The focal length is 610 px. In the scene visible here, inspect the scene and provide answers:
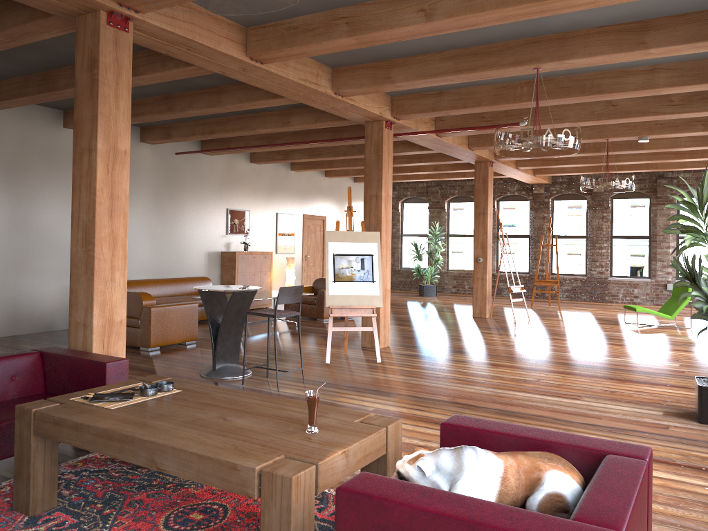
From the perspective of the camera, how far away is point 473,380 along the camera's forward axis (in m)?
6.40

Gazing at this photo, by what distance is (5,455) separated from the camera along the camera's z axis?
345 cm

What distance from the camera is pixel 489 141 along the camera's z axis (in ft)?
34.5

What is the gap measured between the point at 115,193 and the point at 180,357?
334cm

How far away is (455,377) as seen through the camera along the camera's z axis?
21.4 ft

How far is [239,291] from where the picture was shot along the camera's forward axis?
248 inches

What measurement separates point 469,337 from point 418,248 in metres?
7.78

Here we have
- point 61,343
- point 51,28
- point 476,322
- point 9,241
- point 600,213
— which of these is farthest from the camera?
point 600,213

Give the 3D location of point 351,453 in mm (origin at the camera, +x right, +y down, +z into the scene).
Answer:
(-10, 909, 2576)

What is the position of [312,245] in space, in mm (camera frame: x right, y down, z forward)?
(-1032, 216, 15370)

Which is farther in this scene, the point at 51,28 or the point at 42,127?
the point at 42,127

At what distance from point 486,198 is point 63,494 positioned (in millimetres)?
9920

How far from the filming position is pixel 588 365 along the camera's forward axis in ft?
24.1

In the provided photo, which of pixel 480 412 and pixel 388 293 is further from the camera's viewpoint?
pixel 388 293

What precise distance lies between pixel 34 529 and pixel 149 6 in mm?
3475

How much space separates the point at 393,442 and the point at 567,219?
1433 centimetres

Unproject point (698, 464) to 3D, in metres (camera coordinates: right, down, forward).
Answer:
(2.26, 1.49, 4.01)

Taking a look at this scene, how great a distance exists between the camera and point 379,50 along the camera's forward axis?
6.26 meters

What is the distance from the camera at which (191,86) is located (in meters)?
7.84

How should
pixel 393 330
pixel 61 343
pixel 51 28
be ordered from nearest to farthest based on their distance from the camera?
pixel 51 28, pixel 61 343, pixel 393 330

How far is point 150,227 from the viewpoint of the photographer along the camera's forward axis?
35.9 ft

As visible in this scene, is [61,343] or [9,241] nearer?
[61,343]

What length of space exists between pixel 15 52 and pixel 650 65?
6.82m
